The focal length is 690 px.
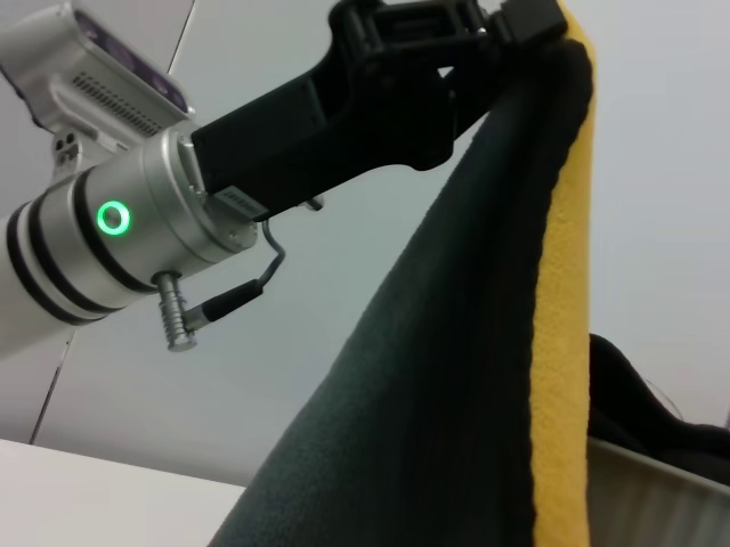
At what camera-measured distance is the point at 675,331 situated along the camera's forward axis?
26.97 inches

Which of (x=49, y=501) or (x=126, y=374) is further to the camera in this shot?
(x=126, y=374)

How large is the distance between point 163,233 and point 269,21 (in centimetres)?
52.8

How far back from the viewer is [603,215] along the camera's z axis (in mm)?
725

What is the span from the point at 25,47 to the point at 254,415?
539 millimetres

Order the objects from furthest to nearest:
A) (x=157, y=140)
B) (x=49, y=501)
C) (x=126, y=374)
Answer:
(x=126, y=374), (x=49, y=501), (x=157, y=140)

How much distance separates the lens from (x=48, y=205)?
0.262 m

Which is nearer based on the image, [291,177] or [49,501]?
[291,177]

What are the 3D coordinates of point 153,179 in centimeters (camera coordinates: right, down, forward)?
(-7.7, -3.4, 24.5)

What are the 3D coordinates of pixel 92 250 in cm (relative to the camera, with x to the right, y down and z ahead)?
(-10.2, -0.9, 25.5)

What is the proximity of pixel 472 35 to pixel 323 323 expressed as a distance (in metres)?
0.589

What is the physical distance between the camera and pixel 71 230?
10.02 inches

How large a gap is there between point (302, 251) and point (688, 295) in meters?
0.393

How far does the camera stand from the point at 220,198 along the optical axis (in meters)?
0.255

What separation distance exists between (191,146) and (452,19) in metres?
0.102

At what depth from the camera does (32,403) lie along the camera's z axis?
0.651 meters

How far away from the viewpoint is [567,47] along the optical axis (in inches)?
8.58

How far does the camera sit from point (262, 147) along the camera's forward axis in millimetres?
242

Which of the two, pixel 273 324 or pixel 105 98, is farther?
pixel 273 324

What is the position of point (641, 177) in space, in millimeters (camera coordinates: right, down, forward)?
(272, -100, 704)

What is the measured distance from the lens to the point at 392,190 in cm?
80.9

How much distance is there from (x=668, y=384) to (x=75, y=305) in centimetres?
61.7

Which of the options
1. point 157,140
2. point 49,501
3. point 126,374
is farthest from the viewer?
point 126,374
